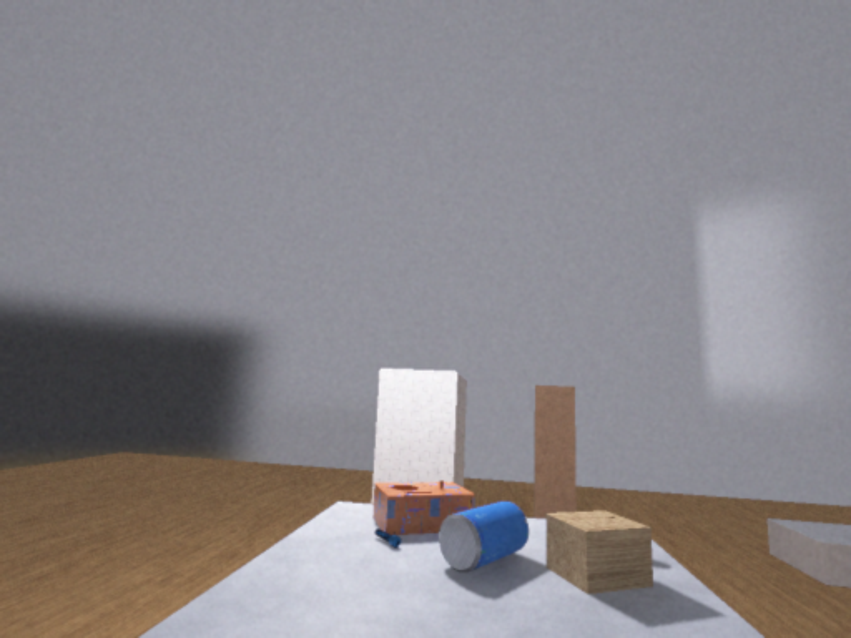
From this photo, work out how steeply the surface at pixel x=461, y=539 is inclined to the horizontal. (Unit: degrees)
90
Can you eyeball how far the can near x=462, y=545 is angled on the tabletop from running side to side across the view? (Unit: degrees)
48
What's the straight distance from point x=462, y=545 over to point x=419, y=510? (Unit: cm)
16.1
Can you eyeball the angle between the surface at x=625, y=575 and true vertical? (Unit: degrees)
0
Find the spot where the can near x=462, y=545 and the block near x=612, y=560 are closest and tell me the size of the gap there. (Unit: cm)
3.4
